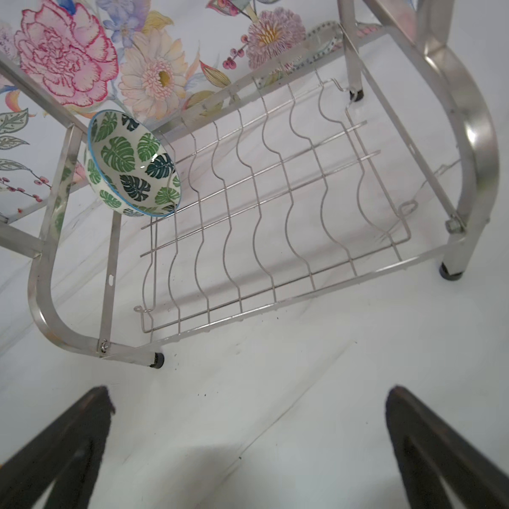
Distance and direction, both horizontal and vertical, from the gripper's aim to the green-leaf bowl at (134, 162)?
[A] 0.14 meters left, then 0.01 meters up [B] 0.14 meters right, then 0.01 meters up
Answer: A
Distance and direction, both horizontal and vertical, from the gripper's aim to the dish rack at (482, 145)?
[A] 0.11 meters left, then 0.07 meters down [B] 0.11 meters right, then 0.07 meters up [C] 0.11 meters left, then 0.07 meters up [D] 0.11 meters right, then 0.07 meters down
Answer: B
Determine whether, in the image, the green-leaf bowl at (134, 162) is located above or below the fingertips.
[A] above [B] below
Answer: A
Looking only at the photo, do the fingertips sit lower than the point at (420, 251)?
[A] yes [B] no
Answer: A
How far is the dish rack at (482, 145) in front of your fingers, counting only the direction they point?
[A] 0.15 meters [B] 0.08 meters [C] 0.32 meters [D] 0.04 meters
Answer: B
